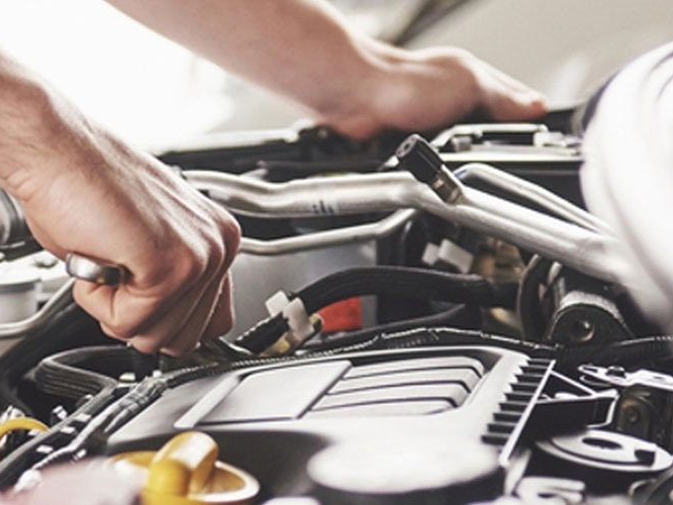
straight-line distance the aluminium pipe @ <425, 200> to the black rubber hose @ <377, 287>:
10.4 cm
